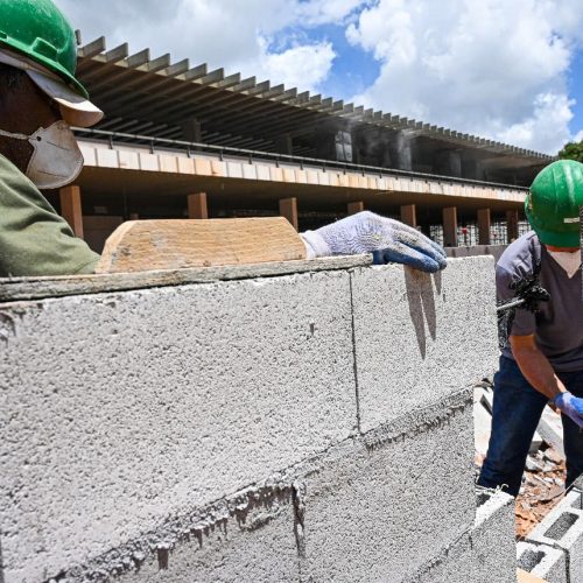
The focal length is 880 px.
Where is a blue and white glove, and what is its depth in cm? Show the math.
Location: (376, 241)
Opposite edges: (301, 233), (444, 252)
Span in the image = sqrt((444 - 301)**2 + (252 - 233)**2) = 144 px
Actual span ~ 19.0 cm
Distance from the camera = focal length * actual span / span in the image = 880 * 19.0 / 144 = 116.1 cm
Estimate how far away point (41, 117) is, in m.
1.120
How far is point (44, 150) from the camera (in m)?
1.130
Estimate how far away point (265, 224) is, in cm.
103.4
